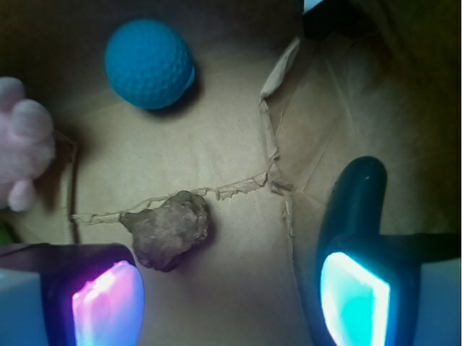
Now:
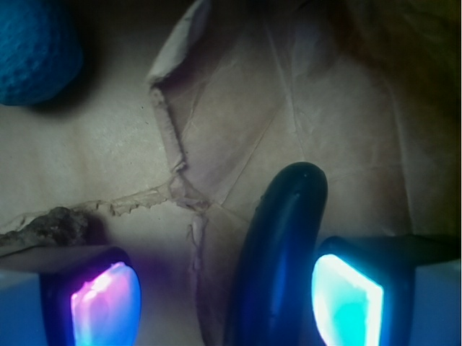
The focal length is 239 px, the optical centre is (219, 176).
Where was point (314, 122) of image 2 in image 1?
[370, 127]
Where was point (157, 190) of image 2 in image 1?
[253, 179]
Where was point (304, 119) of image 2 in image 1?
[361, 125]
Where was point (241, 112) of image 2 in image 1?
[313, 121]
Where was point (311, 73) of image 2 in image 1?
[364, 91]
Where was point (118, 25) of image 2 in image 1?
[218, 64]
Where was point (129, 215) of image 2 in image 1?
[231, 199]
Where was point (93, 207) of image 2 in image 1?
[203, 193]
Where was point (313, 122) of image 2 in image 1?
[369, 127]
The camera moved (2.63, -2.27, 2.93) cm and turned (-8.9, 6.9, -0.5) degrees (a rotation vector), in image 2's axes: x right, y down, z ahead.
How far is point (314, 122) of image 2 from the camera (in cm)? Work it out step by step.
Match in image 1: (370, 127)
Lens distortion: too large to triangulate
Depth ≈ 9.6 cm
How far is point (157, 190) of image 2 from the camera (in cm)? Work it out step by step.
Match in image 1: (253, 179)
Lens distortion: small
Without the rotation = (253, 179) rotated by (8.9, -6.9, 0.5) degrees = (224, 142)
Shift in x = 224 - 157 = 67 px
Pixels from centre = 224 - 219 = 5 px
Depth = (focal length · move right - pixels from centre · move ahead) / shift = (239 · 2.63 - 5 · 2.93) / 67 = (628.57 - 14.65) / 67 = 613.92 / 67 = 9.2 cm
